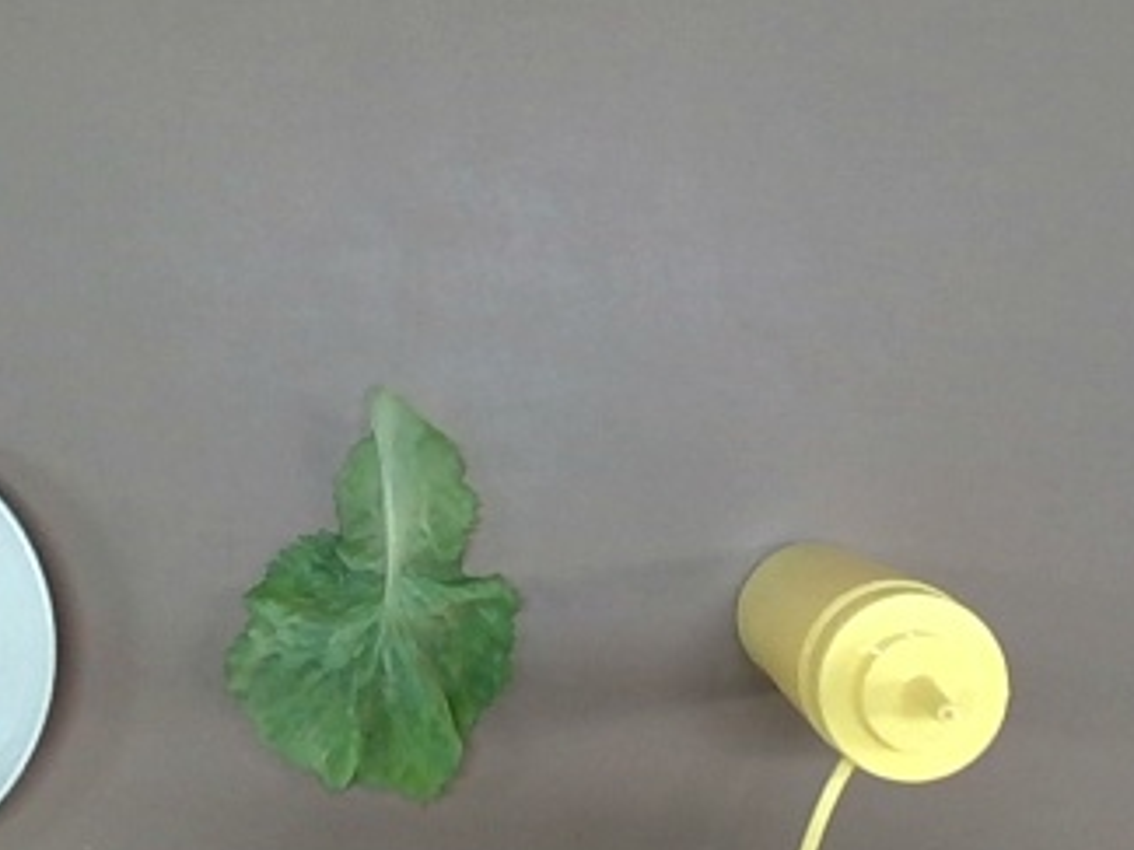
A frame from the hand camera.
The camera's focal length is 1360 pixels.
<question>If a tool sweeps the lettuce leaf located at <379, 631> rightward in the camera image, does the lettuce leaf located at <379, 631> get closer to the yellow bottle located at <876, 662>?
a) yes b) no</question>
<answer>a)</answer>
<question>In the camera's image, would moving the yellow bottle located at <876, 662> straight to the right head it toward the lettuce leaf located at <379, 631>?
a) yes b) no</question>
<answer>b)</answer>
